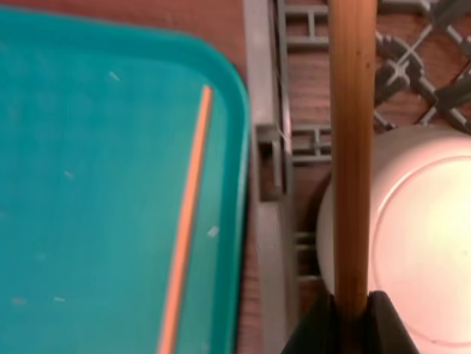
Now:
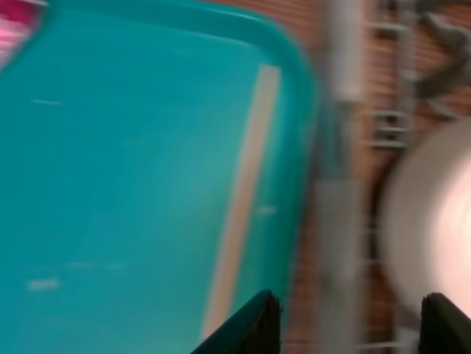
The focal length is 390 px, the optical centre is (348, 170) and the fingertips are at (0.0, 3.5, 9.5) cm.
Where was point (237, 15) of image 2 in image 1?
[166, 39]
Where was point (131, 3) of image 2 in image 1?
[58, 32]
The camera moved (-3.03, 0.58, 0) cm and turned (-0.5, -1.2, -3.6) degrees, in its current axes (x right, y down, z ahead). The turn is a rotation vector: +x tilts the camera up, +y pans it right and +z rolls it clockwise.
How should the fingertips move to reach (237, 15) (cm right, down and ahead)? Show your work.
Same point in image 1: (166, 39)
Lens distortion: small
Without the rotation = (166, 39) rotated by (0.5, 1.2, 3.6) degrees = (184, 26)
Parallax in x = 184 − 237 = -53 px
Pixels from centre = 184 − 348 = -164 px
Depth = (focal length × move right − pixels from centre × move ahead) / parallax = (390 × (-3.03) − (-164) × 0) / (-53) = (-1181.7 − 0) / (-53) = -1181.7 / (-53) = 22.3 cm
Right of the camera = (x − centre x) × depth / focal length = (237 − 348) × 22.3 / 390 = -6.3 cm
Down from the camera = (y − centre y) × depth / focal length = (15 − 170) × 22.3 / 390 = -8.9 cm
From the fingertips = (right, down, depth) − fingertips = (-6.3, -8.9, 22.3) − (0.0, 3.5, 9.5) = (-6.3, -12.4, 12.8) cm
Between the fingers? no
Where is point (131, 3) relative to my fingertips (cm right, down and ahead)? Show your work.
Same point in image 1: (58, 32)
Lens distortion: small
Without the rotation = (58, 32) rotated by (0.5, 1.2, 3.6) degrees = (79, 13)
Parallax in x = 79 − 131 = -52 px
Pixels from centre = 79 − 348 = -269 px
Depth = (focal length × move right − pixels from centre × move ahead) / parallax = (390 × (-3.03) − (-269) × 0) / (-52) = (-1181.7 − 0) / (-52) = -1181.7 / (-52) = 22.7 cm
Right of the camera ≈ -12.8 cm
Down from the camera ≈ -9.8 cm
From the fingertips = (right, down, depth) − fingertips = (-12.8, -9.8, 22.7) − (0.0, 3.5, 9.5) = (-12.8, -13.3, 13.2) cm
Between the fingers? no
